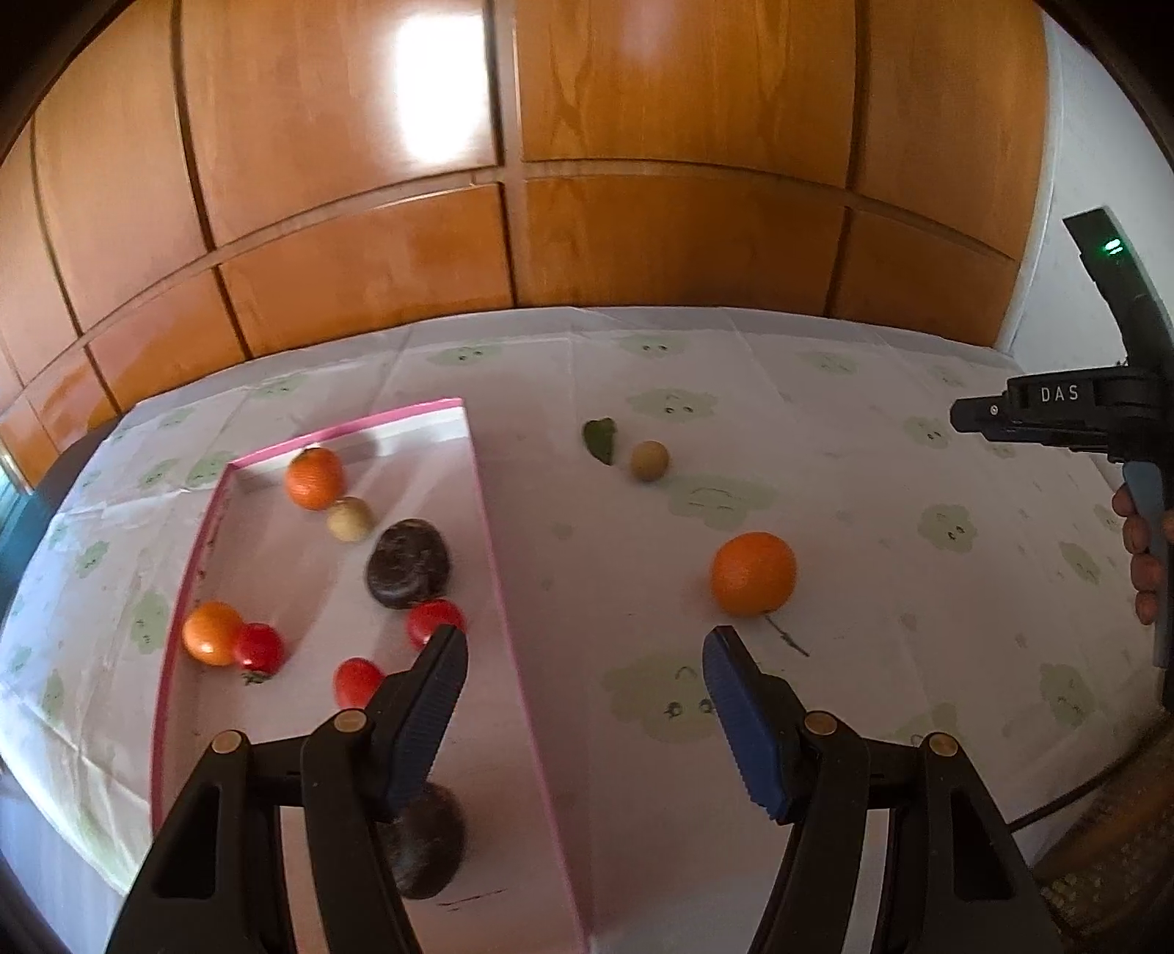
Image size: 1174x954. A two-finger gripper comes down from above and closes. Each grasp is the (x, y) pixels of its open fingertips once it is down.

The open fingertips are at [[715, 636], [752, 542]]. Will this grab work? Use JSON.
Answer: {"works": true}

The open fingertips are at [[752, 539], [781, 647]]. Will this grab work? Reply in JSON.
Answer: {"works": true}

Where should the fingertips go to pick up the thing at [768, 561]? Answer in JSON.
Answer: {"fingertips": [[691, 561], [801, 617]]}

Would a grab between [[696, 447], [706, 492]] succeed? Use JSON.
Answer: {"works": false, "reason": "misses"}

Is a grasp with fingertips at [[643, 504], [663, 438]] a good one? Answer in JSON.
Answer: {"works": true}

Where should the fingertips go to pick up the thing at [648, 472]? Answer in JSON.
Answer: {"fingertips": [[636, 439], [657, 498]]}

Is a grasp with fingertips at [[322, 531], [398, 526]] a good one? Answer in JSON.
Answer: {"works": true}

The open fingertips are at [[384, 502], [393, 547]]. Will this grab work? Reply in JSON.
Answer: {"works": false, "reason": "slips"}

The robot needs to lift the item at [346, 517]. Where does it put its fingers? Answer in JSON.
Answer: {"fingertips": [[309, 557], [407, 508]]}

